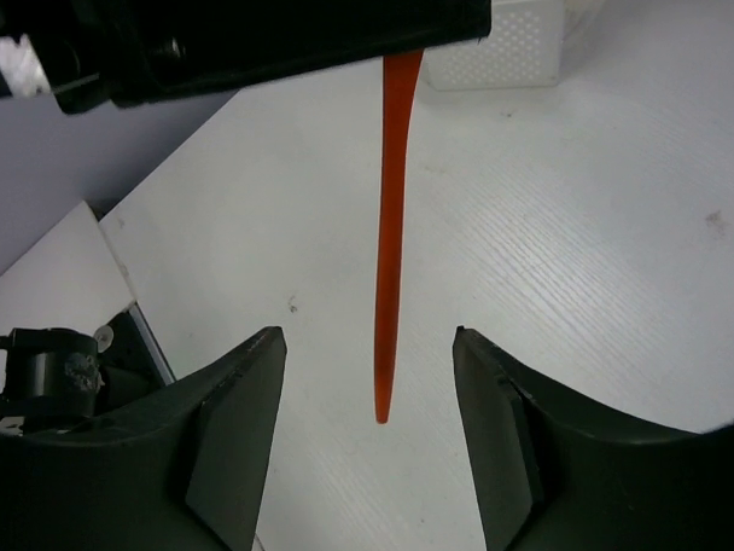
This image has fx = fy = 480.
Camera-to-point at <180, 409> range? 0.082 m
i need the depth for the point at <333, 67> 0.106 m
Compute the depth of the point at <312, 57> in camera coordinates. 0.103 m
